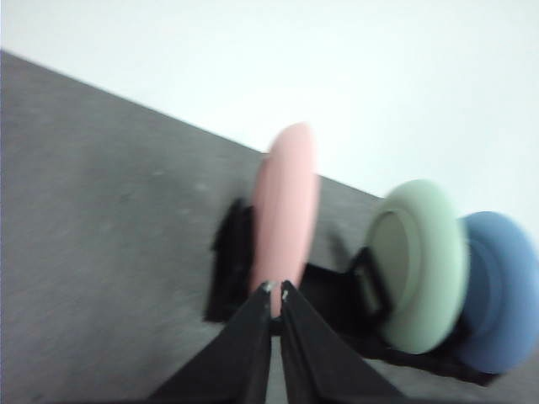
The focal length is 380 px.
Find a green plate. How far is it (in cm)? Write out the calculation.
Location: (416, 240)
Endpoints: (406, 182), (433, 348)
Size in pixels = √((433 - 406)² + (348 - 182)²) = 168 px
Real size ≈ 18.2 cm
Depth = focal length × real size / size in pixels = 380 × 18.2 / 168 = 41.2 cm
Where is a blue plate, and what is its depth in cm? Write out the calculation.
Location: (500, 313)
Endpoints: (496, 373), (504, 215)
Size in pixels = √((504 - 496)² + (373 - 215)²) = 158 px
Real size ≈ 18.4 cm
Depth = focal length × real size / size in pixels = 380 × 18.4 / 158 = 44.3 cm
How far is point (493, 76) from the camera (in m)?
0.727
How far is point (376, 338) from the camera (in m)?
0.450
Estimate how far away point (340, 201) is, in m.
0.764
